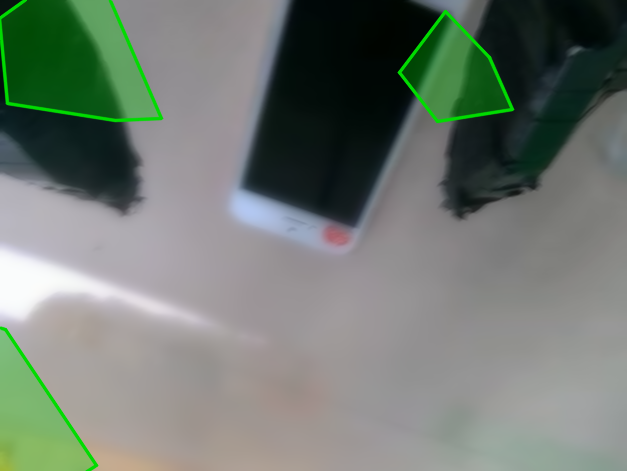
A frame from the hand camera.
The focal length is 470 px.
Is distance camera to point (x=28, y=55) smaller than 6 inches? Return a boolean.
true

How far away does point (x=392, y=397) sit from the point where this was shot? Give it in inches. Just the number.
10

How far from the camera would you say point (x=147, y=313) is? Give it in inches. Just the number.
9

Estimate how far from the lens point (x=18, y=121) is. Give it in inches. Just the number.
3

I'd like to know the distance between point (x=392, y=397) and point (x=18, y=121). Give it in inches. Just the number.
9

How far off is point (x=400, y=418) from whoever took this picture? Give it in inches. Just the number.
10

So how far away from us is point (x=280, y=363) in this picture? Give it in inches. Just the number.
10

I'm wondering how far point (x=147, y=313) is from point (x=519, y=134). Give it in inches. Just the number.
8

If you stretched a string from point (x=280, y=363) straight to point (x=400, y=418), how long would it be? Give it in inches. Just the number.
3

